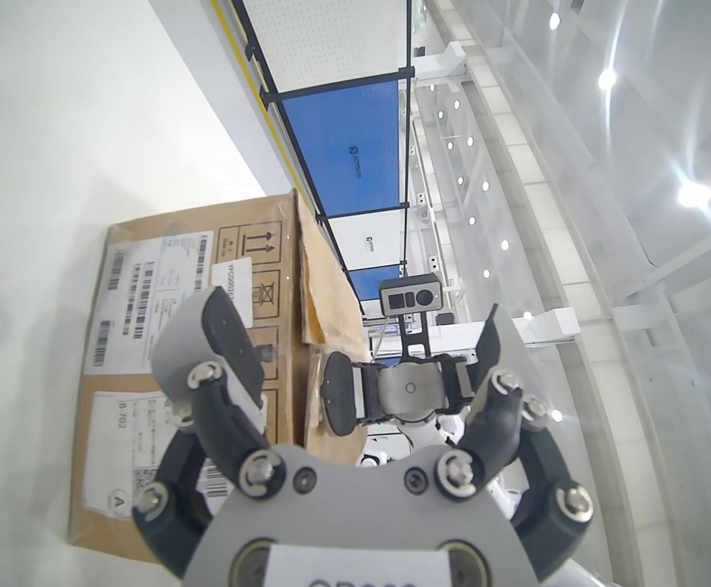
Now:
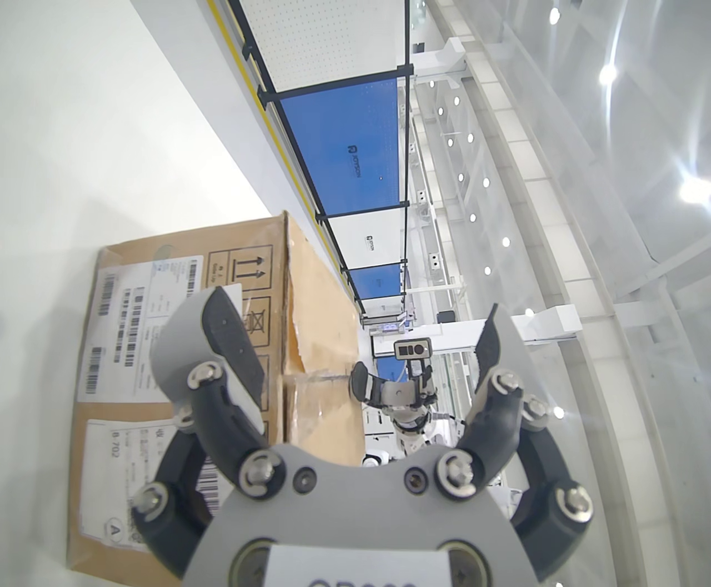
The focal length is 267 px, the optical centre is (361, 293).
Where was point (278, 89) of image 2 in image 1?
[280, 89]
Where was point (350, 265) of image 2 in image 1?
[349, 267]
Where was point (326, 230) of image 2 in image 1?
[326, 231]
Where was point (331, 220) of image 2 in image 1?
[331, 221]
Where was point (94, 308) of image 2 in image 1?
[103, 282]
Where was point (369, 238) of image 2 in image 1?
[368, 239]
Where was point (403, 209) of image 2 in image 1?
[403, 210]
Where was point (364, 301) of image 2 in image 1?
[363, 302]
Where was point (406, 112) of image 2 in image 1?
[407, 114]
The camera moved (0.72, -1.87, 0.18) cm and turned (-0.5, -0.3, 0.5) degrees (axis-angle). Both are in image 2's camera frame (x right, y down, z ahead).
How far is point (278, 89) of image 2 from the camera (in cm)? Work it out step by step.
Same point in image 1: (280, 89)
Lens distortion: too large to triangulate
Depth by eye ≈ 196.3 cm
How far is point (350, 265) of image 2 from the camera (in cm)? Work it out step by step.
Same point in image 1: (349, 267)
Lens distortion: small
Without the rotation = (349, 267) rotated by (0.5, 0.3, -0.5) degrees = (350, 265)
Shift in x = 350 − 350 = 0 px, too small to triangulate
Depth by eye ≈ 408.9 cm
